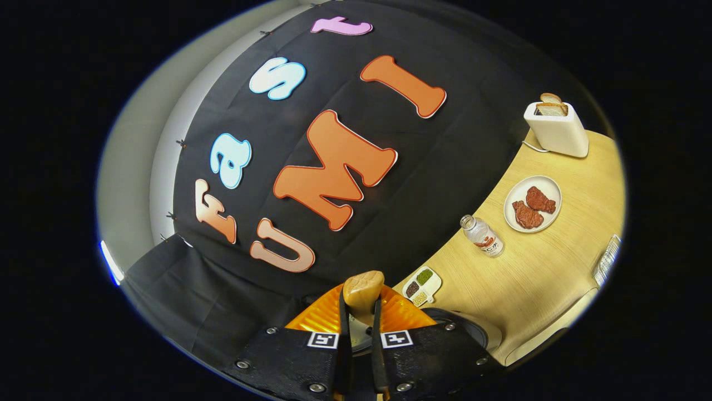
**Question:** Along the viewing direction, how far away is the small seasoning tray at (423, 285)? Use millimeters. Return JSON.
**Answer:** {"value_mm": 567}

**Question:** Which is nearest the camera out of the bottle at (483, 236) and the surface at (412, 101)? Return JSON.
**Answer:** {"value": "bottle at (483, 236)"}

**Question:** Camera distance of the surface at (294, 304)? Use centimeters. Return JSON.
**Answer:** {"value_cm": 73.4}

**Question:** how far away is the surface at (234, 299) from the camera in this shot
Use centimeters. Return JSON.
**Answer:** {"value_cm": 58.9}

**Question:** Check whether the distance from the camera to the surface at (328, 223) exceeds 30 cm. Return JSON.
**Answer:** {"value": true}

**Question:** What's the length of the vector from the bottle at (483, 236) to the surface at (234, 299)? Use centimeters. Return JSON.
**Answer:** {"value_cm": 102.1}

